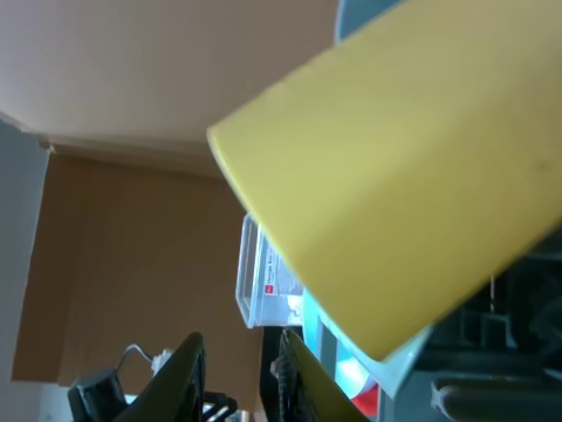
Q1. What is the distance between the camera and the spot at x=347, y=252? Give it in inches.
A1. 3.9 in

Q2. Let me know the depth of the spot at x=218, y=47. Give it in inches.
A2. 21.9 in

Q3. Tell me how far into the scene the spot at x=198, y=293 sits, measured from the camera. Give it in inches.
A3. 45.0 in

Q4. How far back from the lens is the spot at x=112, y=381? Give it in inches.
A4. 20.7 in

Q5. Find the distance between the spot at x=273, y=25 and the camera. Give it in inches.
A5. 19.6 in

